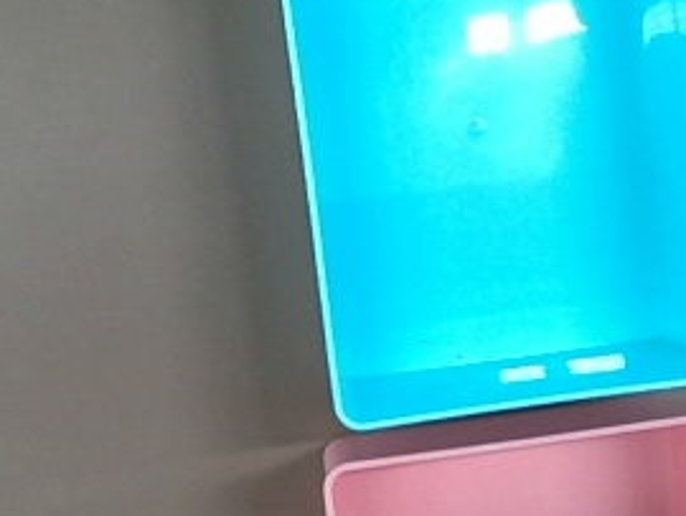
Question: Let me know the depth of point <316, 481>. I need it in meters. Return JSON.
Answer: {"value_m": 0.639}

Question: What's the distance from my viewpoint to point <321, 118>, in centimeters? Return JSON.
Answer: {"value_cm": 63.7}

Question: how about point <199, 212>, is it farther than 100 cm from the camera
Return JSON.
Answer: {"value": false}

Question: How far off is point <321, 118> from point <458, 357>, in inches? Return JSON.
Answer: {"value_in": 7.0}

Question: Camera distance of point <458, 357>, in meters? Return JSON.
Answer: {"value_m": 0.653}

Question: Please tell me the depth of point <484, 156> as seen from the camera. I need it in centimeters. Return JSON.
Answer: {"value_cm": 65.1}

